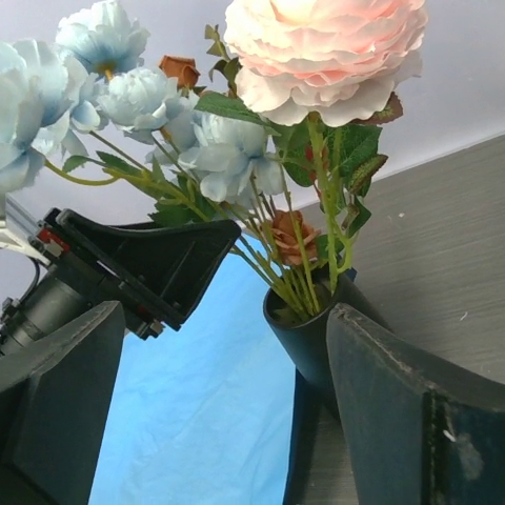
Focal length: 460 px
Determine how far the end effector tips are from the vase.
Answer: 20.4cm.
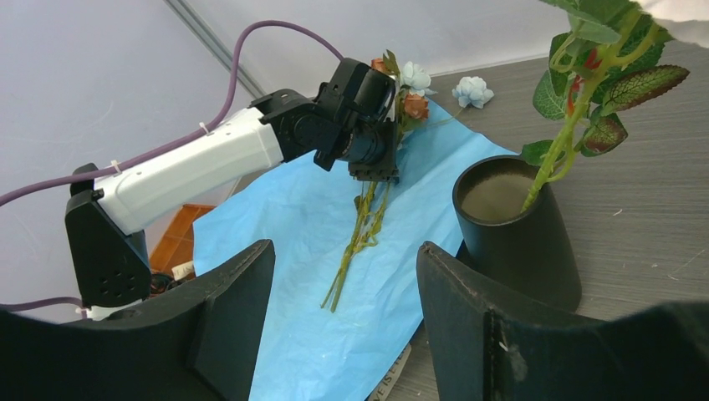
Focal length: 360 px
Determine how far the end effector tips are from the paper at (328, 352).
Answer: 41.4cm.
